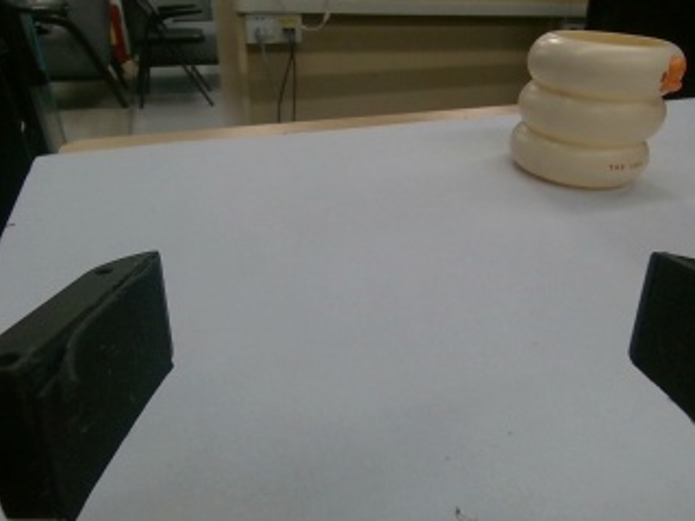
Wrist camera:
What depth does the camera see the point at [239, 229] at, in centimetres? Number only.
28.5

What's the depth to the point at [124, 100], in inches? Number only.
121.6

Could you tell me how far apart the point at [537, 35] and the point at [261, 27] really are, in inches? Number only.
41.2

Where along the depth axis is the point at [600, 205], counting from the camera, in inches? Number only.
13.1

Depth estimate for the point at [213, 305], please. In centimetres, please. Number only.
22.2

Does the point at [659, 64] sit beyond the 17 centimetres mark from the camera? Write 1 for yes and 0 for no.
1

